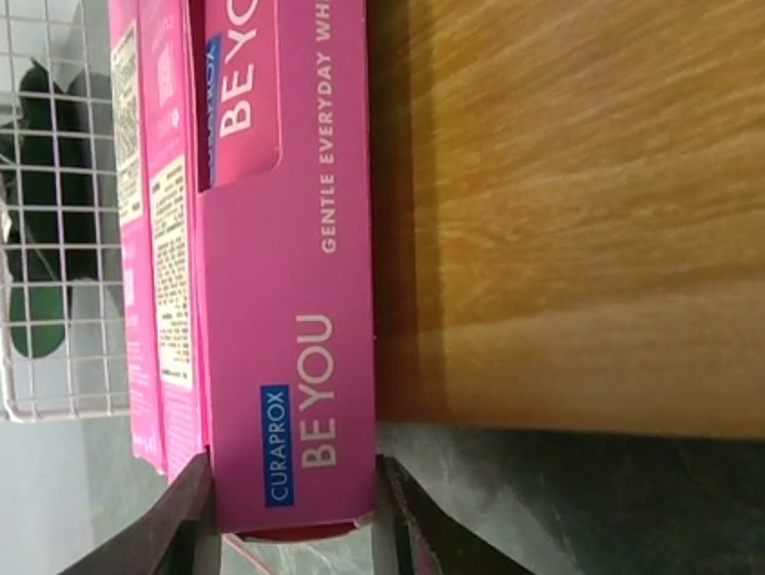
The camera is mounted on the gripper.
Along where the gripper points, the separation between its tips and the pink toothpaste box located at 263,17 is 5.3 cm.
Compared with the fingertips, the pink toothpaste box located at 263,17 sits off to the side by 0.6 cm left.
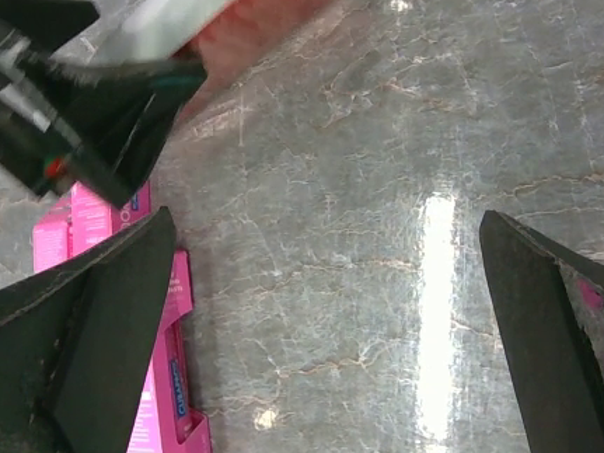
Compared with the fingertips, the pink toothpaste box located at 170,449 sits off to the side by 8.5 cm left.
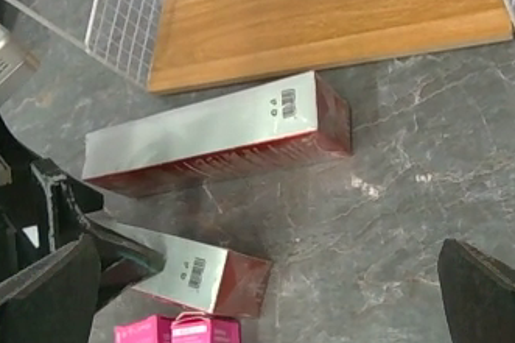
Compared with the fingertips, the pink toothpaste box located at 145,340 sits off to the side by 8.5 cm left.
